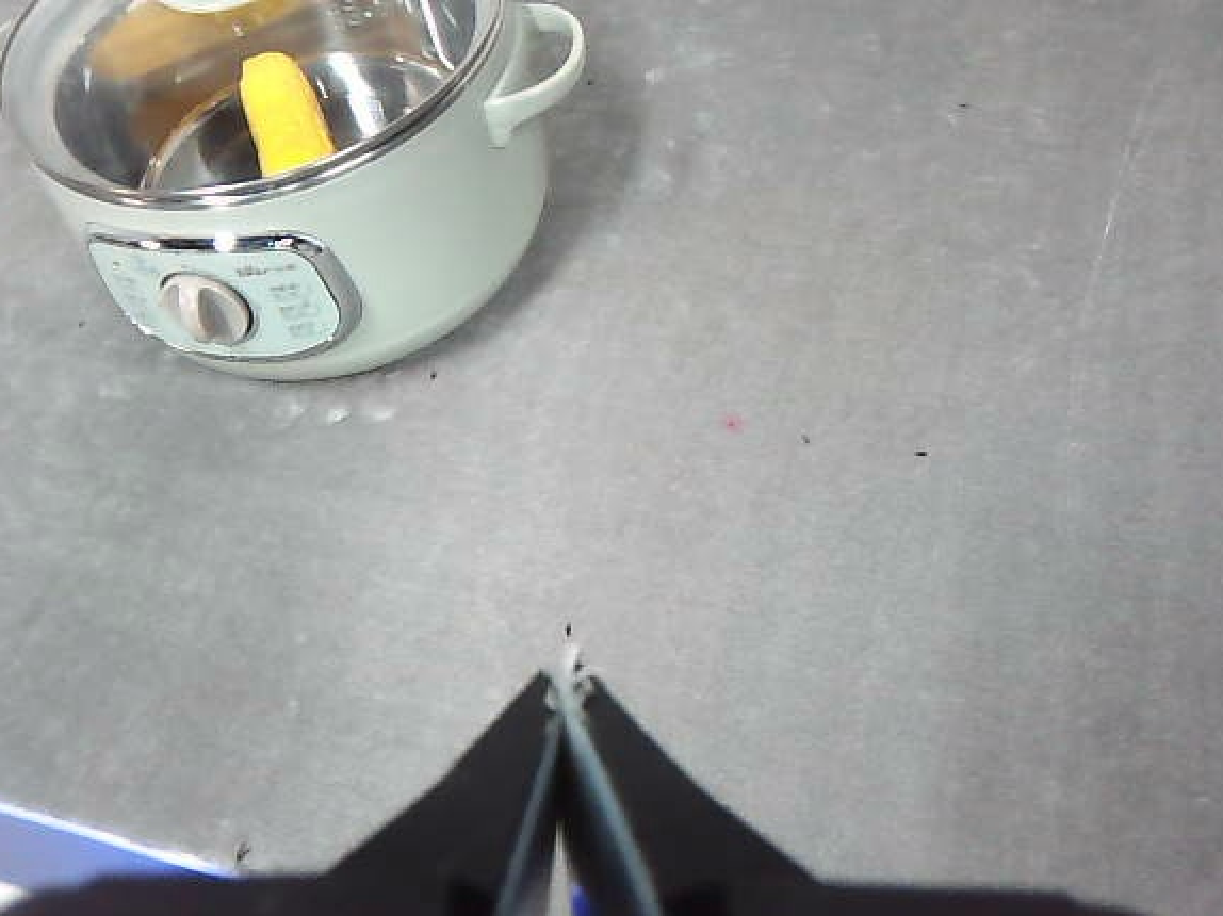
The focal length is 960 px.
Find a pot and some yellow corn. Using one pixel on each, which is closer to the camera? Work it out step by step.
Pot: at (280, 224), depth: about 40.0 cm
Yellow corn: at (284, 111), depth: about 49.9 cm
Comparison: 40.0 < 49.9
Closer to the camera: pot
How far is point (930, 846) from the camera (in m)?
0.37
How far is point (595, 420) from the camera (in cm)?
47.9
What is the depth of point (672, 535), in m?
0.44
